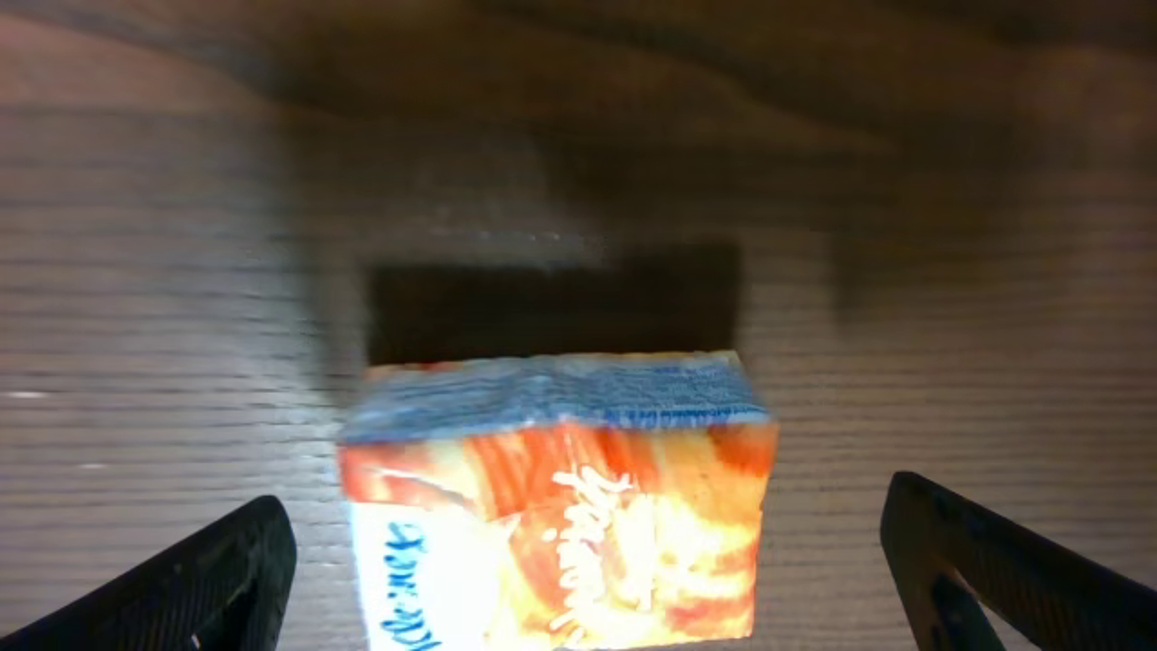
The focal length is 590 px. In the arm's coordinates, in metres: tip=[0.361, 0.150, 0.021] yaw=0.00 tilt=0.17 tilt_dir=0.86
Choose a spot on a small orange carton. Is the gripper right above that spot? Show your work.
Small orange carton: at (563, 498)
Where the gripper would land: (570, 531)
Gap right in the image: about -0.002 m
Gap up in the image: about 0.006 m
Image right, in the arm's axes = (cos(yaw), sin(yaw)) = (cos(0.00), sin(0.00)) = (1.000, 0.000)
Image up, in the arm's axes = (-sin(yaw), cos(yaw)) = (0.000, 1.000)
Move = gap right * image right + gap up * image up = -0.002 * (1.000, 0.000) + 0.006 * (0.000, 1.000) = (-0.002, 0.006) m
Target = tip + move = (0.361, 0.150) + (-0.002, 0.006) = (0.359, 0.156) m
Distance to move = sqrt((-0.002)^2 + 0.006^2) = 0.006 m
Lined up (within 0.02 m)? 0.006 < 0.02, so yes
